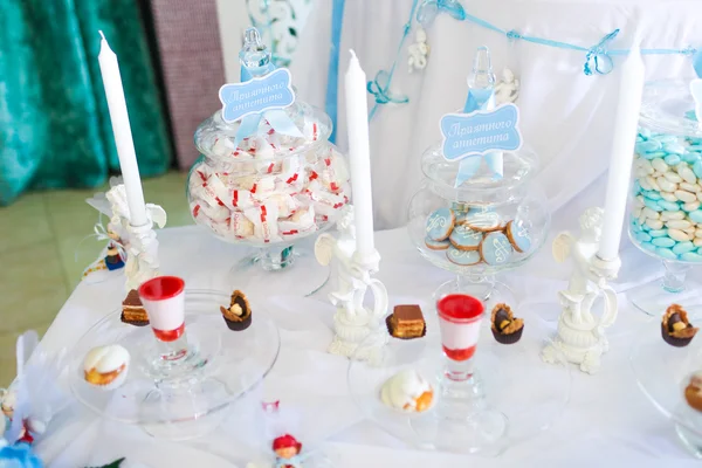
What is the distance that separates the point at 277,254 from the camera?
4.10ft

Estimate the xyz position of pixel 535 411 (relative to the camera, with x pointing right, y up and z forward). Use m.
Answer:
(0.23, -0.22, 0.86)

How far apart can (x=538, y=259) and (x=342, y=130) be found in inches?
27.4

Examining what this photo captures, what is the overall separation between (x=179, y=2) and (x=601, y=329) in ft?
6.69

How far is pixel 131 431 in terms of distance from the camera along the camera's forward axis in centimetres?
90

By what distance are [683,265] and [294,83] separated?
3.56 ft

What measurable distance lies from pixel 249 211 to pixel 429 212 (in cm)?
29

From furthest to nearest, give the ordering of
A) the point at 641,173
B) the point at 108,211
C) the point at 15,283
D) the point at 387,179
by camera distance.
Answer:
the point at 15,283
the point at 387,179
the point at 108,211
the point at 641,173

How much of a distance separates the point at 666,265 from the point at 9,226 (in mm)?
2267

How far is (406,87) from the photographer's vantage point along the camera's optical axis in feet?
4.84

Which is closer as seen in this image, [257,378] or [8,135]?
[257,378]

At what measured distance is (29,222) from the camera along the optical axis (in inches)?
100

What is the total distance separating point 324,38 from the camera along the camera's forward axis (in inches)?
69.3

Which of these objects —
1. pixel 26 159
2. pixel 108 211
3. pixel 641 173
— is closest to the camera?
pixel 641 173

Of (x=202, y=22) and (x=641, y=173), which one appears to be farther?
(x=202, y=22)

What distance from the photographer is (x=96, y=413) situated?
87 cm

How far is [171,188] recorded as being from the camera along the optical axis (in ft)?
8.96

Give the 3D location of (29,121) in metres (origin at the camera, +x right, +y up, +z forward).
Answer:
(-1.22, 0.43, 2.60)

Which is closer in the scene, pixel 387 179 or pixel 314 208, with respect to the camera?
pixel 314 208

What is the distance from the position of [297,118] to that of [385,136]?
0.46m

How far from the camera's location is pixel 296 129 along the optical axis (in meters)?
1.09

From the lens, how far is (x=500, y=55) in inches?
47.6

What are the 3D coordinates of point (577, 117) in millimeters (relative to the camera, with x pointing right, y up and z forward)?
(392, 201, 1184)
